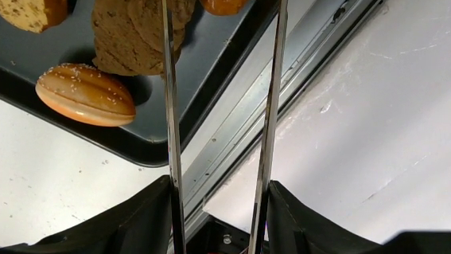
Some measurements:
<question>After mirroring the image left-to-right, on which side of the gripper, right or left, would the sesame bun seen at <84, 95> sit?</question>
<answer>Right.</answer>
<question>Which vertical edge of the picture, right or left, is nearest to the sesame bun seen at <84, 95>?</question>
<answer>Left.</answer>
